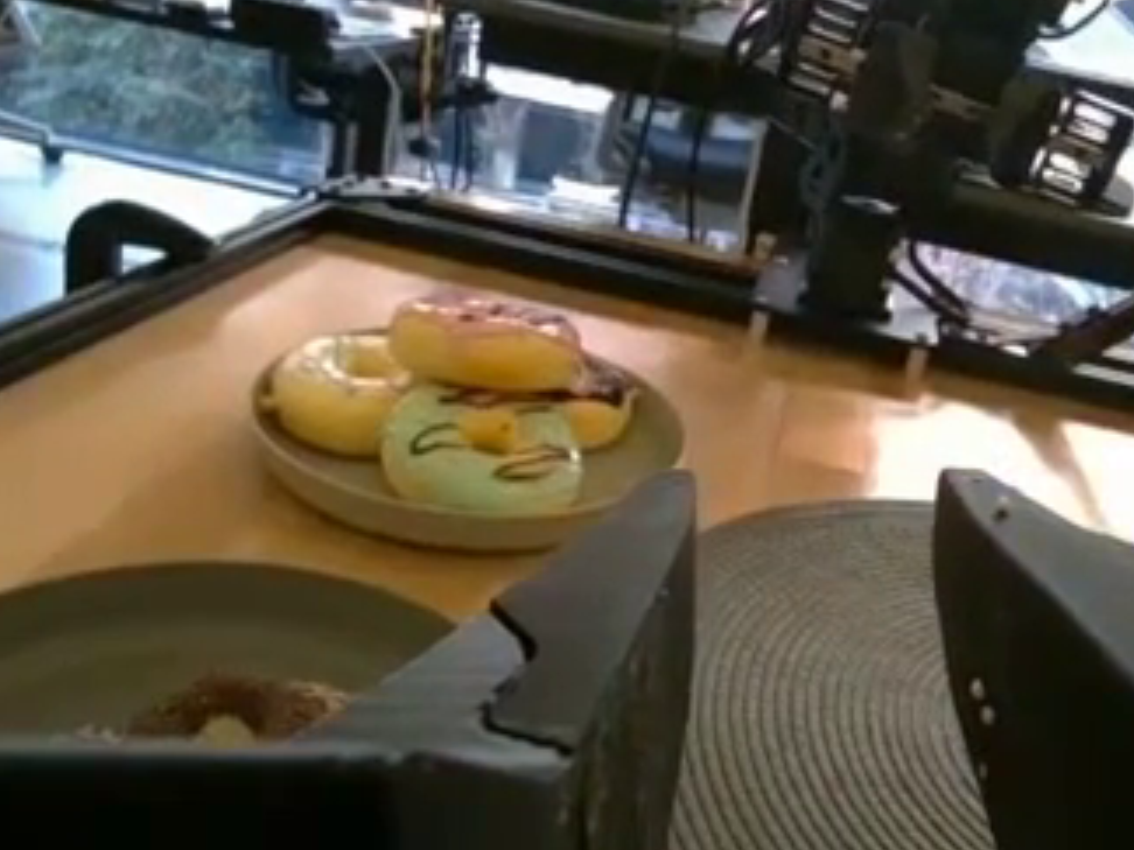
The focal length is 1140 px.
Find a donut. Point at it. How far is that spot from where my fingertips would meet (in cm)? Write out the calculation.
Where the fingertips would meet: pixel (826, 525), depth ≈ 11.0 cm
Donut: pixel (481, 344), depth ≈ 48.0 cm
Forward = object depth − fingertip depth = 48.0 − 11.0 = 37.0 cm
Right of the fingertips ≈ -11.1 cm
Down from the fingertips ≈ -1.2 cm
Straight-line distance = √(forward² + right² + down²) = √(37.0² + (-11.1)² + (-1.2)²) = 38.6 cm
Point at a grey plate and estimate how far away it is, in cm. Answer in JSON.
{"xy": [54, 659], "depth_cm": 33.2}
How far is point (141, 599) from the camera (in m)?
0.353
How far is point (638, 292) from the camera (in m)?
0.767
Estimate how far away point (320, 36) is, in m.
2.137
